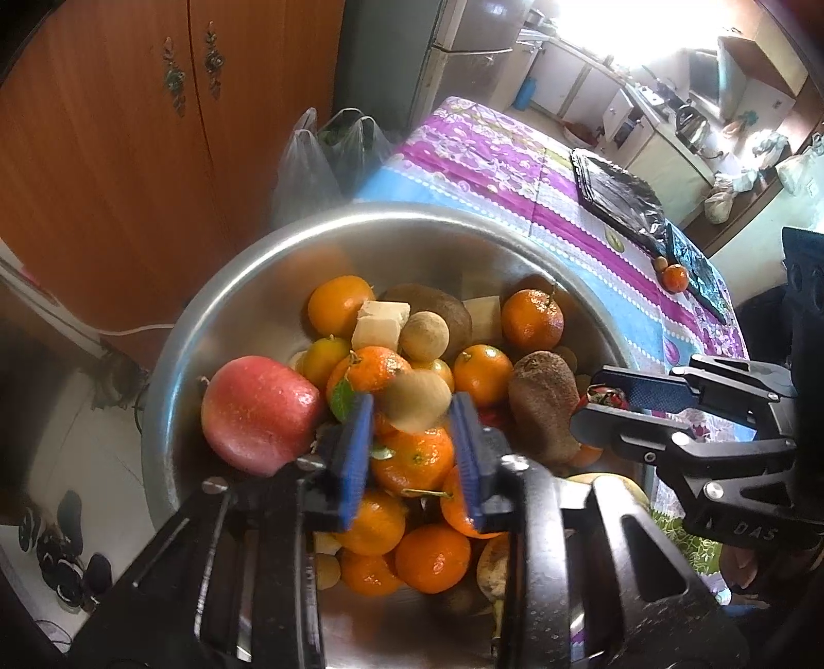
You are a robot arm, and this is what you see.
Relative to the red apple, tell me if the tan round fruit near (415, 402) is right or left in the image. Return JSON. Answer: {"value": "right"}
Should the steel bowl near (206, 330) be moved right or left so that it lands in the horizontal middle of the photo? Return JSON. Answer: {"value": "right"}
From this view, does the tan round fruit near (415, 402) appear narrower than 1.4 cm? Return JSON. Answer: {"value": false}
